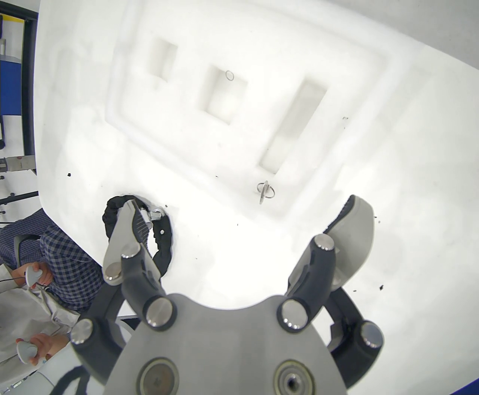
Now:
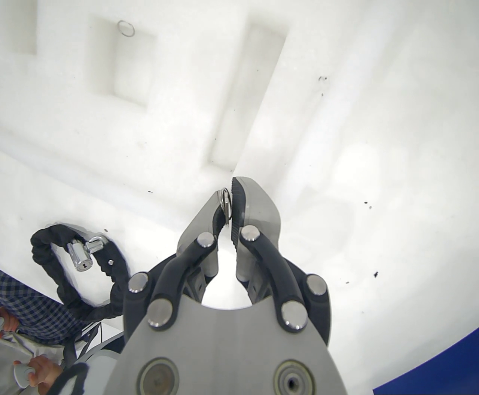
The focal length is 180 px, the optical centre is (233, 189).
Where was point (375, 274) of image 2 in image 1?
[380, 287]
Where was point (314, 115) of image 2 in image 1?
[336, 141]
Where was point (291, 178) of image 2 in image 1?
[316, 182]
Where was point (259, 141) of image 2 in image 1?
[297, 154]
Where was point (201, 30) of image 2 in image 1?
[274, 83]
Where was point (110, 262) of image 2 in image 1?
[161, 231]
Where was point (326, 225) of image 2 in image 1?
hidden
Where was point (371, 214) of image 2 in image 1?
[379, 229]
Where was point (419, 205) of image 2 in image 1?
[421, 228]
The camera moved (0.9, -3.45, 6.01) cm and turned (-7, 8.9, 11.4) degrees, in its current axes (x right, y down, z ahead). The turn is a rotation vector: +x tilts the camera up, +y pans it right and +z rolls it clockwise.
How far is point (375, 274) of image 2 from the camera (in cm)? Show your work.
Same point in image 1: (380, 287)
Lens distortion: too large to triangulate
Depth ≈ 18.5 cm
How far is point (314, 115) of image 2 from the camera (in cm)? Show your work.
Same point in image 1: (336, 141)
Lens distortion: small
Corrected for the turn = (336, 141) rotated by (7, -8.9, -11.4) degrees = (293, 104)
Disparity in x = 293 − 314 = -21 px
Pixels from centre = 293 − 233 = 60 px
Depth = (focal length × move right − pixels from centre × move ahead) / disparity = (180 × 0.9 − 60 × 6.01) / (-21) = (162 − 360.6) / (-21) = -198.6 / (-21) = 9.5 cm
